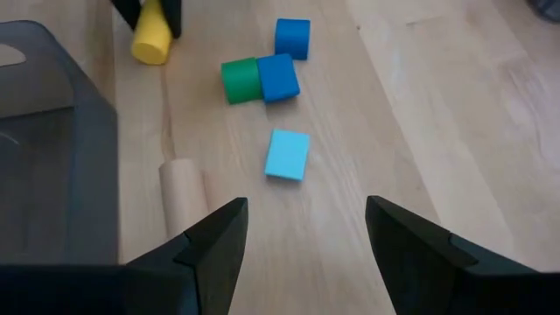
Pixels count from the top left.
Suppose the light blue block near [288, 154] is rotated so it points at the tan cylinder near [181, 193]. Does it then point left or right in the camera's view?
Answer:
left
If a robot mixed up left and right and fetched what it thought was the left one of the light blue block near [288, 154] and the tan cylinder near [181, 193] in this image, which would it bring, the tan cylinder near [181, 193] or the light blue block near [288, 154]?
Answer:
the light blue block
